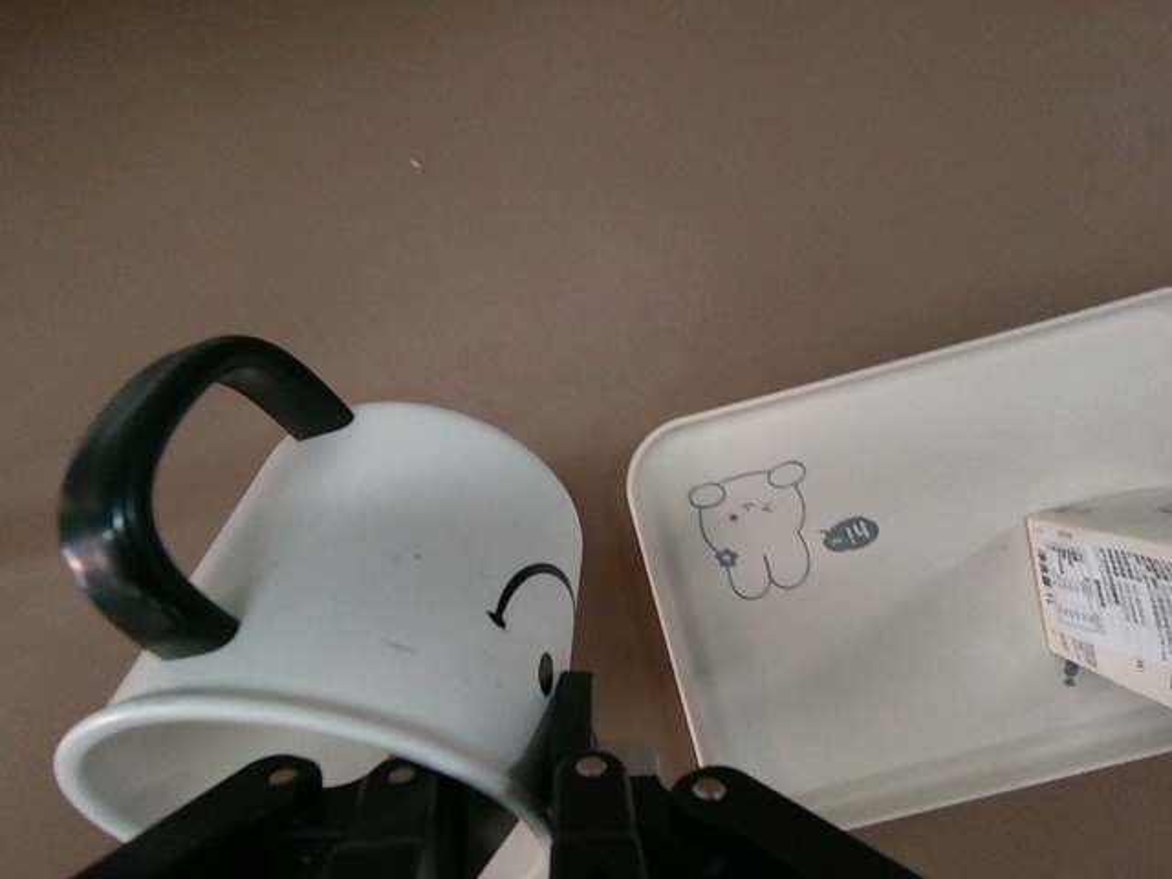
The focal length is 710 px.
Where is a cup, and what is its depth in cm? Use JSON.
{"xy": [376, 608], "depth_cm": 12.8}
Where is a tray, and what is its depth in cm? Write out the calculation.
Pixel: (832, 526)
Opposite edges: (892, 364), (1003, 789)
Size in pixels = √((1003 - 892)² + (789 - 364)²) = 439 px
True size ≈ 22.2 cm
Depth = focal length · true size / size in pixels = 710 · 22.2 / 439 = 35.9 cm
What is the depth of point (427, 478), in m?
0.149
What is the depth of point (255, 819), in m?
0.103
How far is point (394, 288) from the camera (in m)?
0.362
